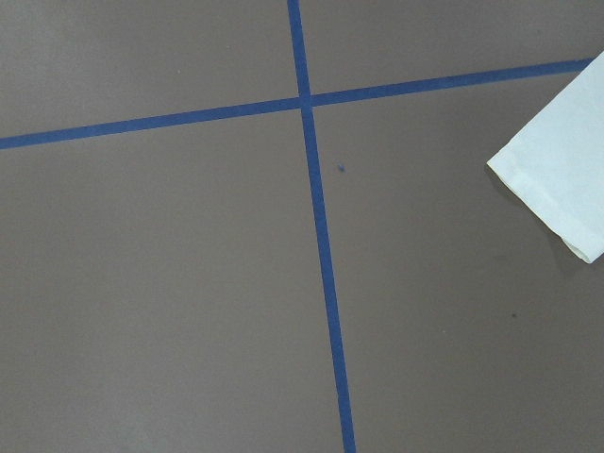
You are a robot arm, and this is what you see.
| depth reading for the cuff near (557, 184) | 370 mm |
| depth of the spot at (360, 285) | 378 mm |
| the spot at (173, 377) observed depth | 383 mm |
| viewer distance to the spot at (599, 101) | 370 mm |
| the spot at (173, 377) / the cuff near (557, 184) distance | 369 mm |
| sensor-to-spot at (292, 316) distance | 380 mm |
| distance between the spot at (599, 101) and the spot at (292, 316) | 319 mm |
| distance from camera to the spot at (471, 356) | 373 mm |
